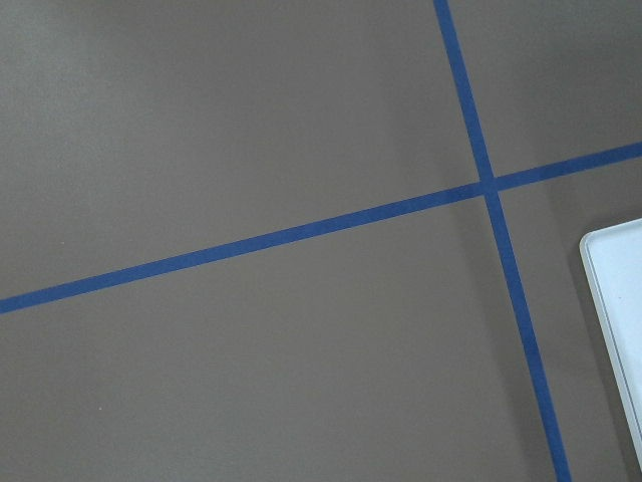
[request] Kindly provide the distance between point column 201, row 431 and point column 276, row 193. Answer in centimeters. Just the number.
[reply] 17.8
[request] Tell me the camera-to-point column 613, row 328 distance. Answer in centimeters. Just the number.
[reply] 32.1
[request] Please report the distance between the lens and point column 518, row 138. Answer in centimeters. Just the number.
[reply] 33.0
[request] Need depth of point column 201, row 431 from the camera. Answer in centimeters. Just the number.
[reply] 33.2
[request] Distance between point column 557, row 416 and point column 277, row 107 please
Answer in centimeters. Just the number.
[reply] 29.3
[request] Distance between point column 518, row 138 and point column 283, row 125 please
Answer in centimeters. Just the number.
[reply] 16.7
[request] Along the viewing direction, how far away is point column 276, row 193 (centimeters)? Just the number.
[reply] 33.5
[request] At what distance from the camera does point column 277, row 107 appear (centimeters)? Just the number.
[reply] 33.7
